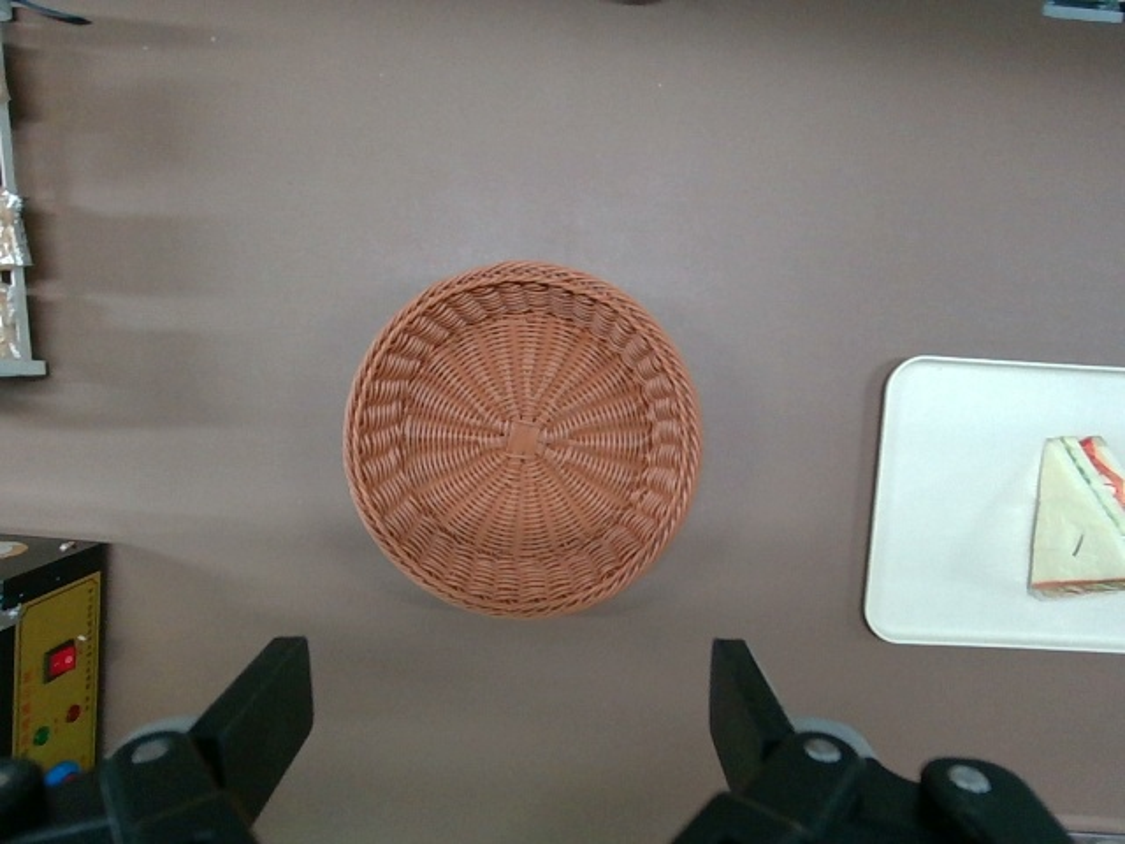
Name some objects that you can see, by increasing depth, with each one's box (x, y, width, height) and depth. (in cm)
1. yellow black control box: [0, 533, 107, 251], 54.5 cm
2. round wicker basket: [345, 262, 356, 355], 60.0 cm
3. white rectangular tray: [865, 357, 260, 295], 62.2 cm
4. sandwich wedge: [1030, 436, 95, 160], 62.9 cm

